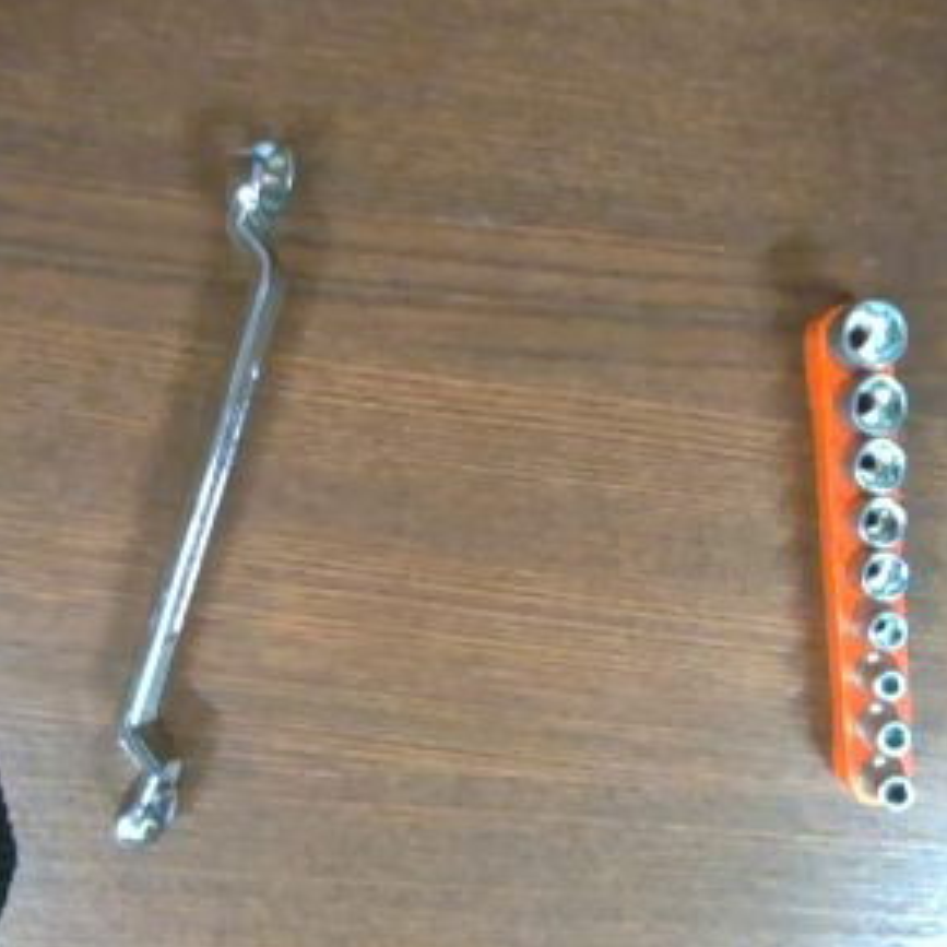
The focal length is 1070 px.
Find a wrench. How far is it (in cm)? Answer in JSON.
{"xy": [270, 165], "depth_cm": 24.8}
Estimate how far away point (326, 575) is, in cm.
25.6
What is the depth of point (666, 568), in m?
0.263
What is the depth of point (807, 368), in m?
0.263
